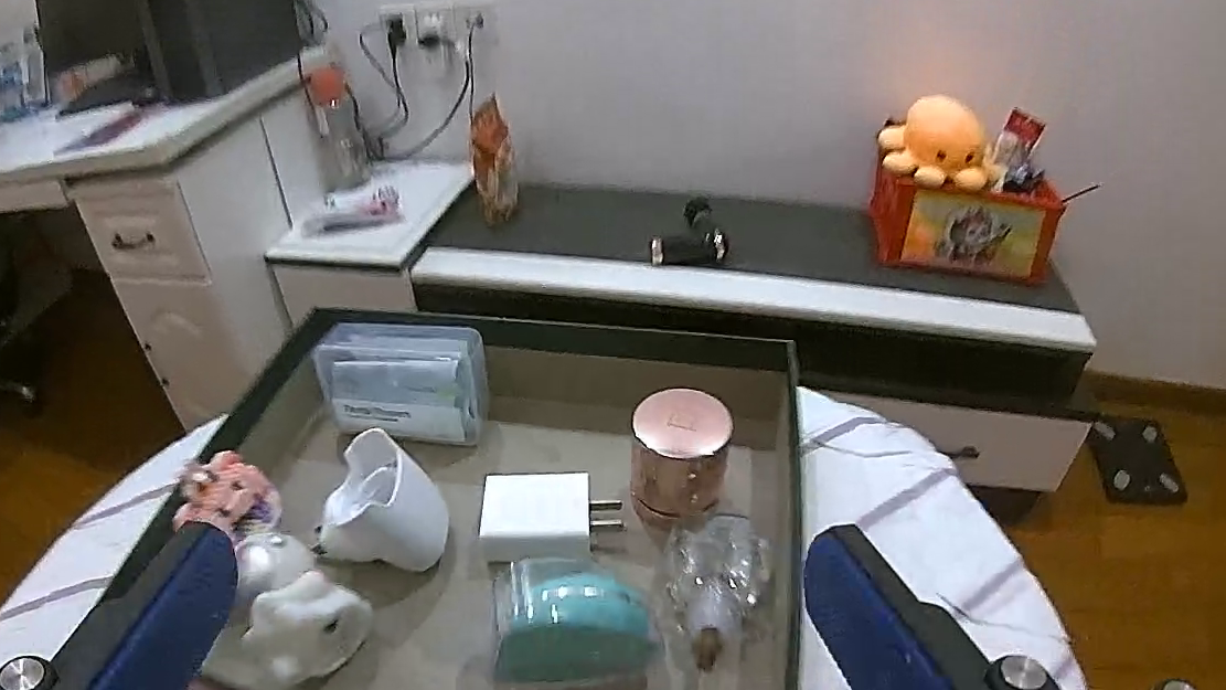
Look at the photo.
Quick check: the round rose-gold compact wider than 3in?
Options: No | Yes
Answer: No
